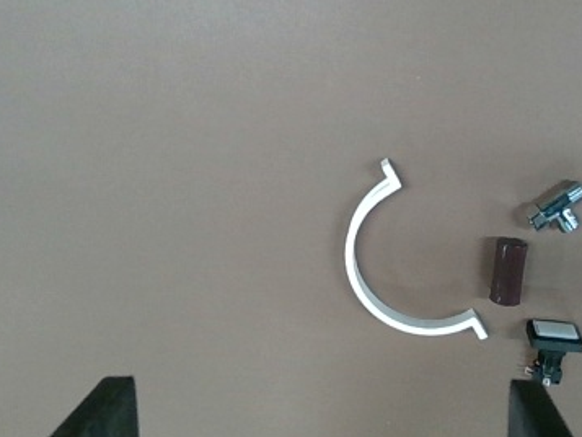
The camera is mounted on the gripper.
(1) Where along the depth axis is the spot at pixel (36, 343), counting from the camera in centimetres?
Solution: 71.3 cm.
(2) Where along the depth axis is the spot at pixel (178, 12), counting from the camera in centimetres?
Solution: 60.1 cm.
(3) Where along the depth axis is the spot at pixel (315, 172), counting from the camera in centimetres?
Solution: 61.8 cm.
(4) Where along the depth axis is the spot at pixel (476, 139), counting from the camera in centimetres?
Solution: 58.4 cm.
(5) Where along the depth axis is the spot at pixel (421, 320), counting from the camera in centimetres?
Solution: 63.5 cm.
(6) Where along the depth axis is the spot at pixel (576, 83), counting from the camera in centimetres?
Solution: 55.7 cm.
